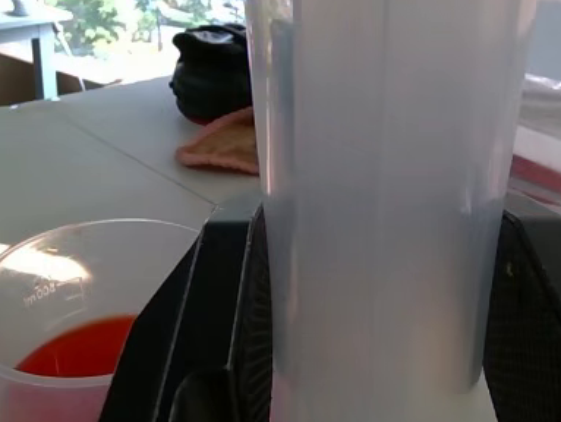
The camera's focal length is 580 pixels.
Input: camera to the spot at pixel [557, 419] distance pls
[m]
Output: 0.062 m, roughly.
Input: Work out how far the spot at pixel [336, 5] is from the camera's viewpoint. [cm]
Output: Roughly 6.6 cm from the viewpoint.
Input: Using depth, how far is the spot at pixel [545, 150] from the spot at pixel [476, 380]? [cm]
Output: Looks like 43.1 cm.
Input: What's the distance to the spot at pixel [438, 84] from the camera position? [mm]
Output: Estimated at 68 mm.
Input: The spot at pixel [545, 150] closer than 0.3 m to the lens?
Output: no
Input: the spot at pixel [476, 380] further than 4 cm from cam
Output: yes
